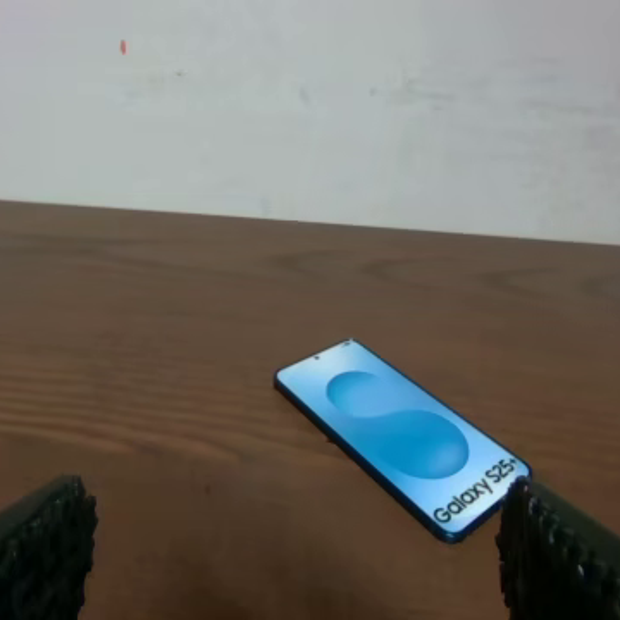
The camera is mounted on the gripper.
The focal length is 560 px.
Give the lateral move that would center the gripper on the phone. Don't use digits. Eight centimetres to the right
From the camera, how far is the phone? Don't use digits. Thirty-two centimetres
